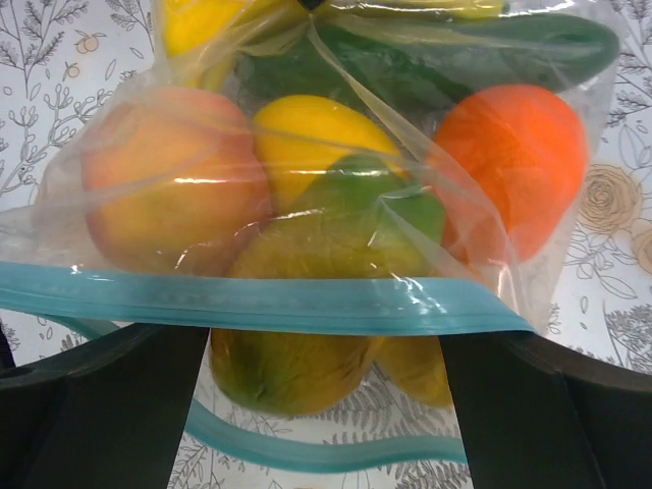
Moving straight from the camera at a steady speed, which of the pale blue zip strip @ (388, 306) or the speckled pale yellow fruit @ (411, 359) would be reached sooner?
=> the pale blue zip strip
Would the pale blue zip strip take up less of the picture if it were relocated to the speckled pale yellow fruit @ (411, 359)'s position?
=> yes
